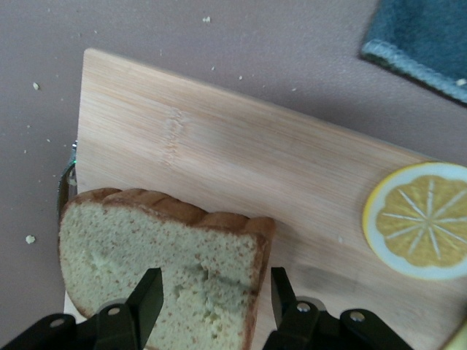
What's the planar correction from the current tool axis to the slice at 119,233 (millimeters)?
left: 60 / up: 23
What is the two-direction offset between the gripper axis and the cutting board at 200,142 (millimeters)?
left: 9 / up: 79
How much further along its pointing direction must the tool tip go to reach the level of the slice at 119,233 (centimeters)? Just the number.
1.3
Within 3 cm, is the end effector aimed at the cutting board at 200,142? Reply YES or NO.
NO
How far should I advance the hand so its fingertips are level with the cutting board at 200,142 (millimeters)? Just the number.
5
